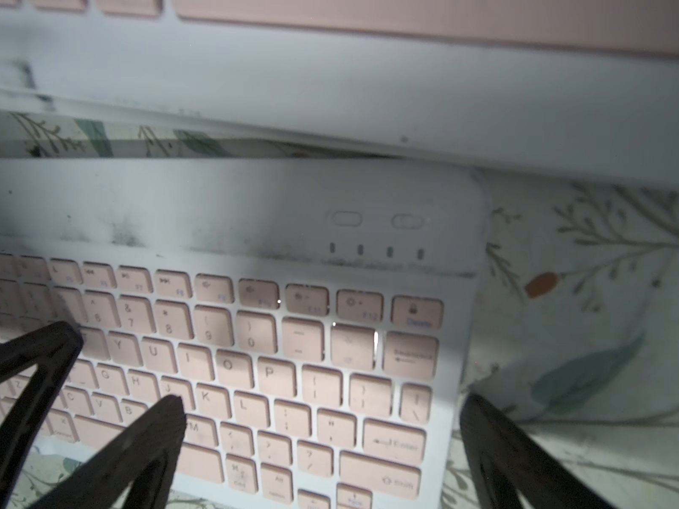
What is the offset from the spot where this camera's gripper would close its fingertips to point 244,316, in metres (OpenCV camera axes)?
(-0.029, -0.029, 0.004)

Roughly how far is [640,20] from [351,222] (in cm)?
6.2

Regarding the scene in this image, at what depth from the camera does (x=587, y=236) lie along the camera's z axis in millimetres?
75

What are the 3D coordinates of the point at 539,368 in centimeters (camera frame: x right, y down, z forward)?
(5.8, 3.1, 8.8)

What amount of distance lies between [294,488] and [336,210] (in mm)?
113

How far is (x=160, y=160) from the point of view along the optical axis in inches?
3.51

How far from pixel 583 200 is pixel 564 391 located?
0.173 feet

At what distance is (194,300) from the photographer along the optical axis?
0.336 feet

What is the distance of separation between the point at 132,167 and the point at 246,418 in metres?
0.097

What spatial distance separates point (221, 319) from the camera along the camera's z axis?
10.2 cm

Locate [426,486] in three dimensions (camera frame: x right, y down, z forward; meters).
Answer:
(0.031, 0.079, 0.107)

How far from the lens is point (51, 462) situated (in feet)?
0.529

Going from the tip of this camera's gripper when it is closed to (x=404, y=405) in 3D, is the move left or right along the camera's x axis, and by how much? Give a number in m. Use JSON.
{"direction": "right", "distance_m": 0.026}

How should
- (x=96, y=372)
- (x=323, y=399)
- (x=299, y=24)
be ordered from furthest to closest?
(x=96, y=372)
(x=323, y=399)
(x=299, y=24)

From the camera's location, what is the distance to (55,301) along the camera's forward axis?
11.5cm

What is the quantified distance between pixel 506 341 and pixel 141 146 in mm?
127

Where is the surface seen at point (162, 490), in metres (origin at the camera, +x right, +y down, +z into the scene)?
(-0.052, 0.064, 0.082)

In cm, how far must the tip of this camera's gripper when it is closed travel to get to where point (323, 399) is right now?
0.8

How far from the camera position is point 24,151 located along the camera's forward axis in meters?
0.099

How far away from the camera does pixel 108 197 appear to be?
97 mm

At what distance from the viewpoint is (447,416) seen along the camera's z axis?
9.6 cm

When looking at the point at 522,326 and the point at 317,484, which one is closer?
the point at 522,326

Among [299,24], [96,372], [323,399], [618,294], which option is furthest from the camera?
[96,372]

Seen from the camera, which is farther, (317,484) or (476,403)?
(317,484)

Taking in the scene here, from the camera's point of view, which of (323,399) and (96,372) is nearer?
(323,399)

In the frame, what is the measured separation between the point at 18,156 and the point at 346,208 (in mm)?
126

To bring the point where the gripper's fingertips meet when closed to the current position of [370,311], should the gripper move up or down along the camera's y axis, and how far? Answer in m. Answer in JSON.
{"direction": "up", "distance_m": 0.032}
